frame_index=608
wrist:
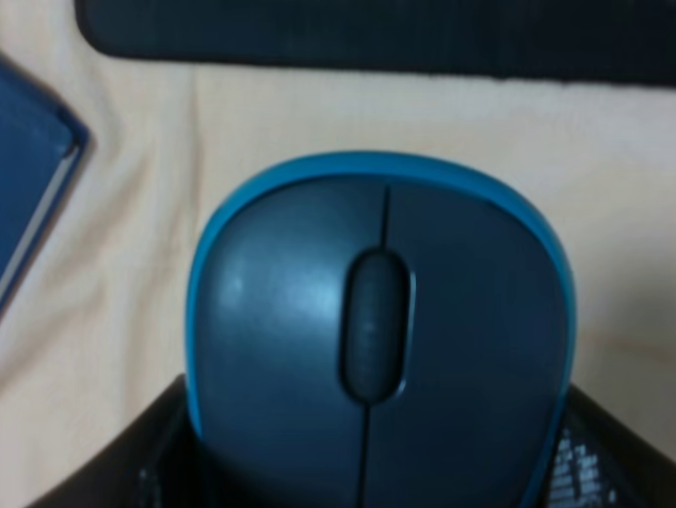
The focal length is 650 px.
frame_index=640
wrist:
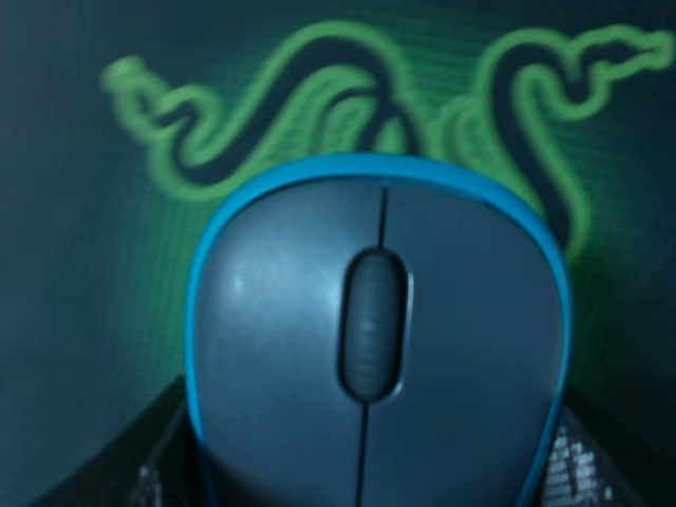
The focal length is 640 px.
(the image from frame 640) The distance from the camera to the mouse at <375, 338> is 92 millimeters.
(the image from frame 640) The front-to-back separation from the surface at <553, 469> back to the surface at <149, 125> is 83 millimeters.
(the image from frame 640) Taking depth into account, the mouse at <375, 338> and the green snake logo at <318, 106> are 111 millimeters apart.
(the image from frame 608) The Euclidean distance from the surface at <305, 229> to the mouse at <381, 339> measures 19 millimeters.
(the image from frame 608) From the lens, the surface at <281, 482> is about 96 millimeters away.
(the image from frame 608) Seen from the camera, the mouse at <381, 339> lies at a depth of 92 millimeters.
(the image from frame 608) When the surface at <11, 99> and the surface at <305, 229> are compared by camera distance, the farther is the surface at <11, 99>.
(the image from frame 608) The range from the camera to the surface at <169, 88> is 287 millimeters.
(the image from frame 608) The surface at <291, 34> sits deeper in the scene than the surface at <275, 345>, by 177 millimeters.
